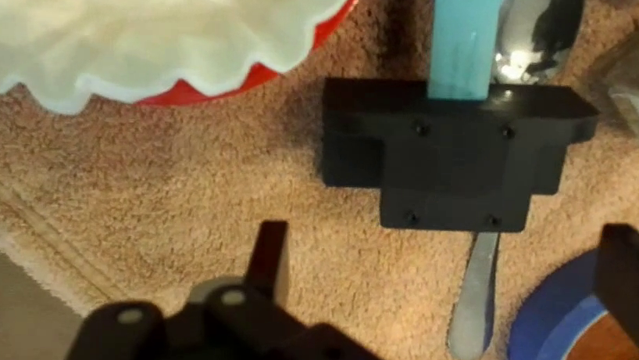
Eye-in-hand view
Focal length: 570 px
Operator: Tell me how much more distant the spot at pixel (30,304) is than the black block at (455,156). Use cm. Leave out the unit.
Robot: 94.4
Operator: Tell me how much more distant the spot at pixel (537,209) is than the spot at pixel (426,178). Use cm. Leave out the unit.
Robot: 6.1
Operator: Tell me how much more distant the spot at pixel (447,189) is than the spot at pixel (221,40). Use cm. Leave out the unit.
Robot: 4.3
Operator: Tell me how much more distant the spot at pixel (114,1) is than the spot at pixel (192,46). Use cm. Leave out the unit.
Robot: 3.6
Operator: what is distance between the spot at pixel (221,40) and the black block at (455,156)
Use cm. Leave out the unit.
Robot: 9.0
